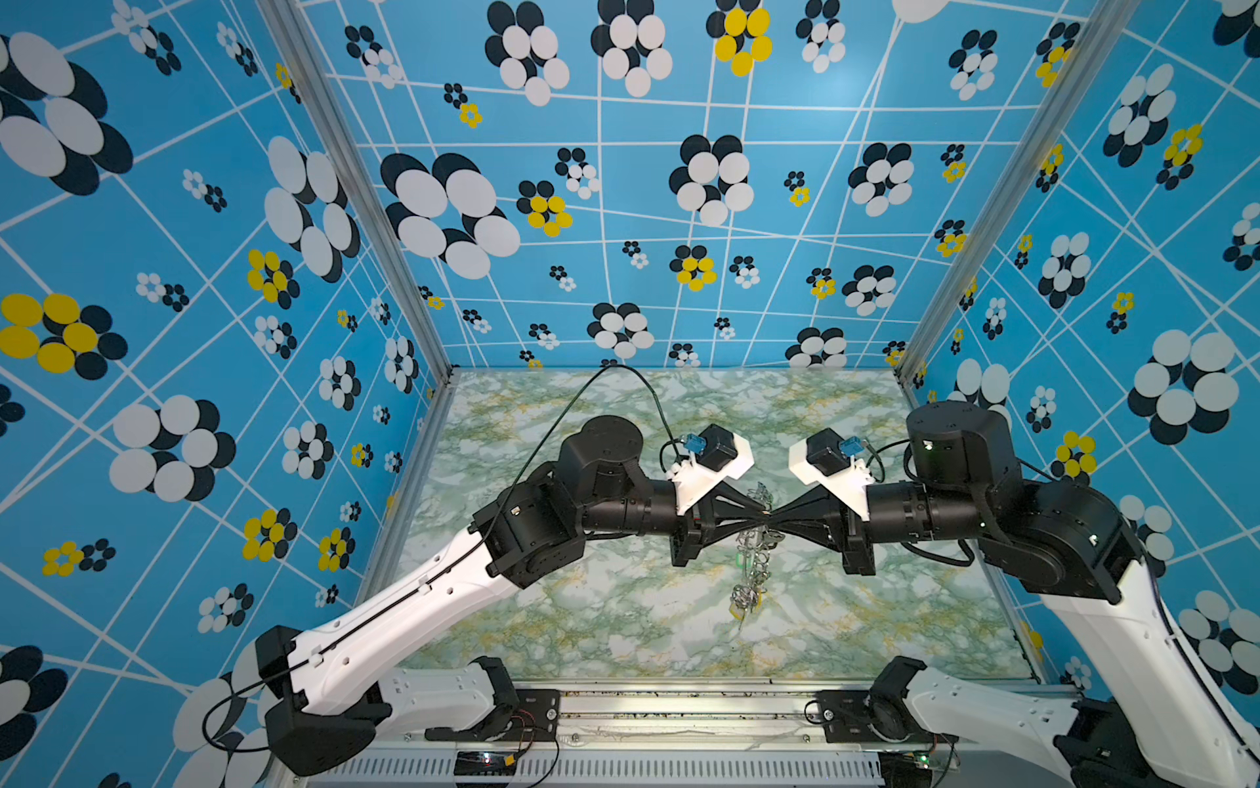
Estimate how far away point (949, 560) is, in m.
0.486
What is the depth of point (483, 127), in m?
0.836
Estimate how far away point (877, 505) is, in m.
0.455
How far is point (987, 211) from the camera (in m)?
0.920
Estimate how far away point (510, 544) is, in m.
0.422
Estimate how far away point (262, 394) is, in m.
0.697
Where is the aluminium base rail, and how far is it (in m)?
(609, 737), 0.734 m
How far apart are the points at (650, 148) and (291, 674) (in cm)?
88.2
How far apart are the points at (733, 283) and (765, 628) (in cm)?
70.3
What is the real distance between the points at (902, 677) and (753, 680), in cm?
23.5
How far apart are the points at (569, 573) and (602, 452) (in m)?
0.559
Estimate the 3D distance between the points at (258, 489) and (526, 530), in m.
0.509
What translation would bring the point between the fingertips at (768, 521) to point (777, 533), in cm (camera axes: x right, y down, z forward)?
1.3, 1.6, 0.9
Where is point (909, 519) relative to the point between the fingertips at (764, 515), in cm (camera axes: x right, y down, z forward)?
11.3, -1.4, -8.0
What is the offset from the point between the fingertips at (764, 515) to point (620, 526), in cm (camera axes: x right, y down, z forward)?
-15.2, 0.0, -4.8
